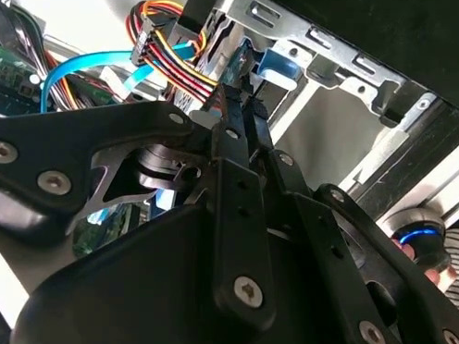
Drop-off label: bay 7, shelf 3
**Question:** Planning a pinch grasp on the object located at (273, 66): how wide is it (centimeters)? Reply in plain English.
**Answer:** Just about 1.2 cm.

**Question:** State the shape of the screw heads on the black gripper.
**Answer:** Round

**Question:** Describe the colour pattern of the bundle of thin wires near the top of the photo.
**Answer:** The wires are a mix of red, black, yellow and orange strands running side by side.

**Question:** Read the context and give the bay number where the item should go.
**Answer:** Bay 7

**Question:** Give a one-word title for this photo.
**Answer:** Gripper

